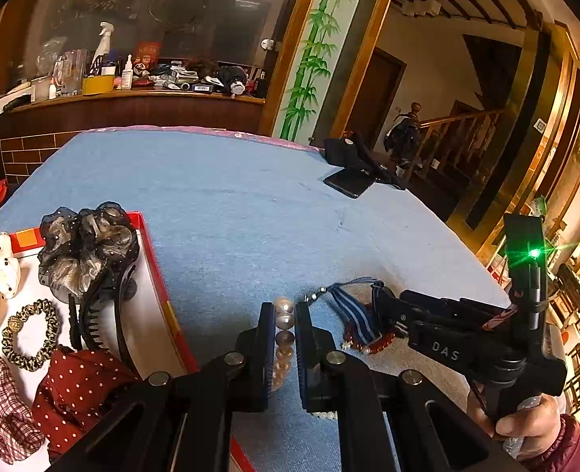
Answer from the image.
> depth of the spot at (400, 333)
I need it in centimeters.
Around 17.9 centimeters.
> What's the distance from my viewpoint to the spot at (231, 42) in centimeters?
The camera is 62.5 centimeters from the spot at (231, 42).
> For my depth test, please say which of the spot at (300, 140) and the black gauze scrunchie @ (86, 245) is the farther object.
The spot at (300, 140) is deeper.
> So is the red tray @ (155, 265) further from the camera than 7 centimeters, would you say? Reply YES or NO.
YES
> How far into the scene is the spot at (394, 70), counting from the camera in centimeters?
Maybe 365.2 centimeters.
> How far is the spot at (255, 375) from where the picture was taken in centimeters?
That's 6.9 centimeters.
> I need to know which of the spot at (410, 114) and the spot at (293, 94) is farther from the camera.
Probably the spot at (410, 114).
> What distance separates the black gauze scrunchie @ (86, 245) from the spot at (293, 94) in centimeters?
My estimate is 88.3 centimeters.
